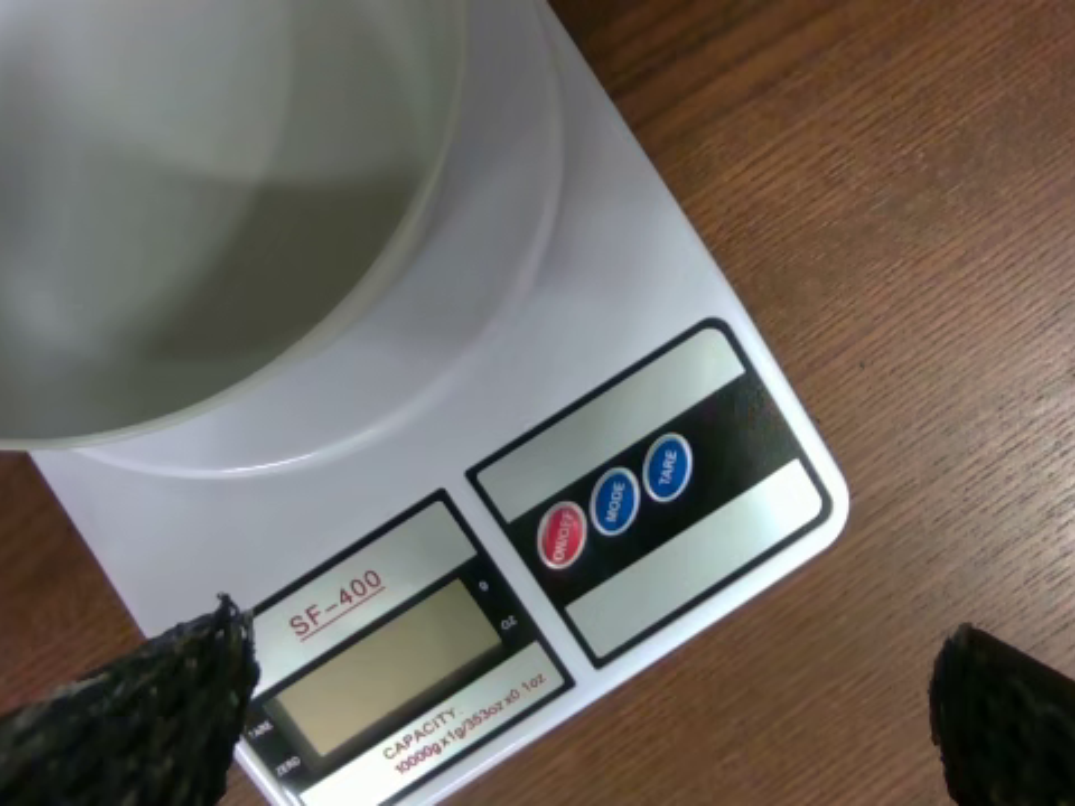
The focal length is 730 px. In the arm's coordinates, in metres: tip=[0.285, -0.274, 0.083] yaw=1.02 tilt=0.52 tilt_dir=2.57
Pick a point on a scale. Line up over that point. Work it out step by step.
Scale: pixel (498, 495)
Going straight down, the gripper lands at: (597, 570)
Gap right in the image: about -0.023 m
Gap up in the image: about 0.016 m
Image right, in the arm's axes = (cos(yaw), sin(yaw)) = (cos(1.02), sin(1.02)) = (0.523, 0.852)
Image up, in the arm's axes = (-sin(yaw), cos(yaw)) = (-0.852, 0.523)
Move = gap right * image right + gap up * image up = -0.023 * (0.523, 0.852) + 0.016 * (-0.852, 0.523) = (-0.026, -0.011) m
New position = tip + move = (0.285, -0.274) + (-0.026, -0.011) = (0.259, -0.285) m
Length of the move = sqrt((-0.026)^2 + (-0.011)^2) = 0.028 m
Lined up before moving (within 0.02 m)? 0.028 >= 0.02, so no
